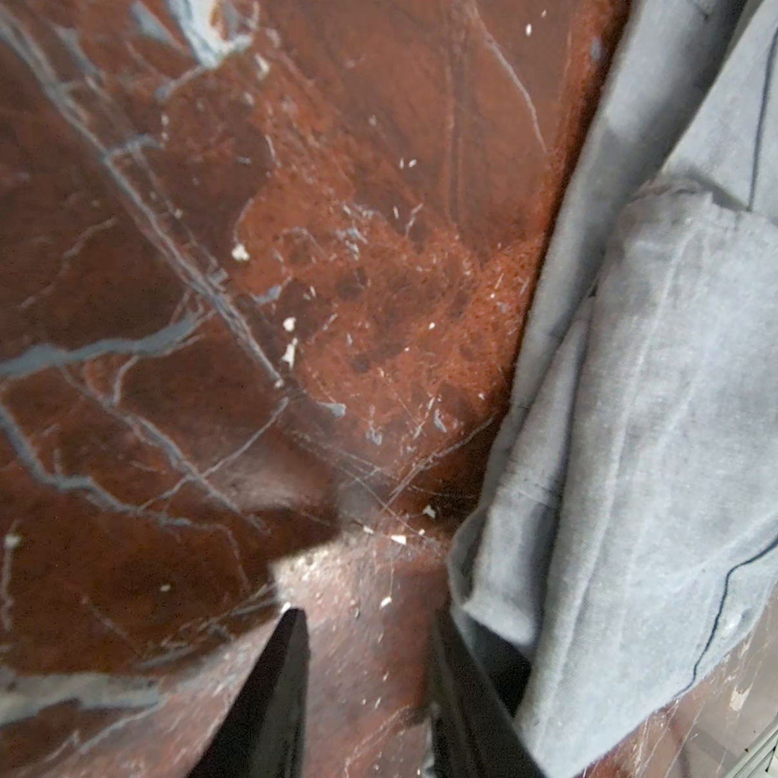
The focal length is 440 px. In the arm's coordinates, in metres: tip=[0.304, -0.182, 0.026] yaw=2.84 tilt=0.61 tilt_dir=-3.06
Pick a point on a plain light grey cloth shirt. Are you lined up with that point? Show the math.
Plain light grey cloth shirt: at (742, 398)
Where the gripper would land if lowered vertically: (327, 591)
Error right in the image ≈ 0.116 m
Error up in the image ≈ 0.037 m
Image right, in the arm's axes = (cos(yaw), sin(yaw)) = (cos(2.84), sin(2.84)) = (-0.955, 0.297)
Image up, in the arm's axes = (-sin(yaw), cos(yaw)) = (-0.297, -0.955)
Move = error right × image right + error up × image up = 0.116 × (-0.955, 0.297) + 0.037 × (-0.297, -0.955) = (-0.122, -0.001) m
New position = tip + move = (0.304, -0.182) + (-0.122, -0.001) = (0.182, -0.183) m
Length of the move = √((-0.122)² + (-0.001)²) = 0.122 m
Lined up (within 0.02 m)? 0.122 ≥ 0.02, so no
